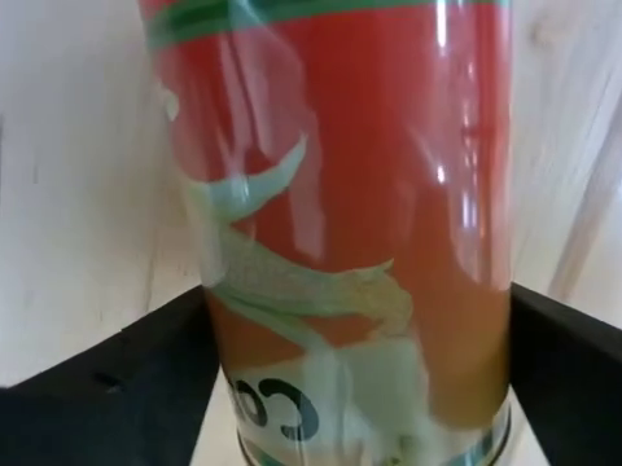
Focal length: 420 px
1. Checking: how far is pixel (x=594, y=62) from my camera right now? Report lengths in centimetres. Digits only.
12.9
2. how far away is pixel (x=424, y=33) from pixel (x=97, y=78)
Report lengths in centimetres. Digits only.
9.4
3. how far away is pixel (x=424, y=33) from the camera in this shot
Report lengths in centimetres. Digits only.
6.0
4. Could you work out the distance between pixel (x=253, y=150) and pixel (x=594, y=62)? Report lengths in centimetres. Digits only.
12.4
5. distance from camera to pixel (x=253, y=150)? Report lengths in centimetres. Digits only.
6.7
